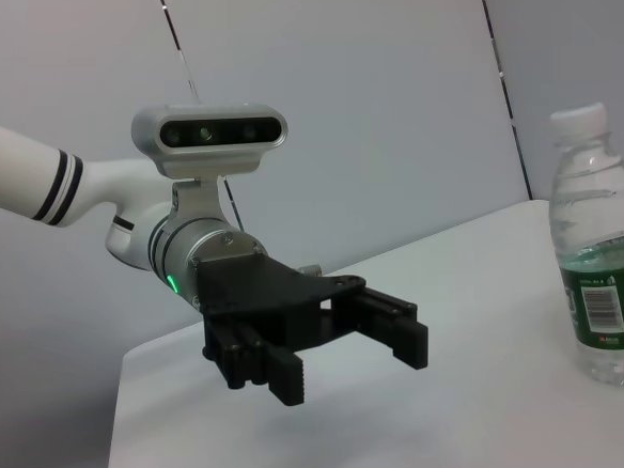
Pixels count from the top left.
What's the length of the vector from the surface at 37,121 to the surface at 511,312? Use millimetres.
566 millimetres

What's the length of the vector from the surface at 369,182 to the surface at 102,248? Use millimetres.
352 millimetres

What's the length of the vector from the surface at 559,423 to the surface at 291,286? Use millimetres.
191 millimetres

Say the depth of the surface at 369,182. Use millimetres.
863 millimetres

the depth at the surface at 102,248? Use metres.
0.798 metres

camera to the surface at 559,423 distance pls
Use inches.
15.8 inches

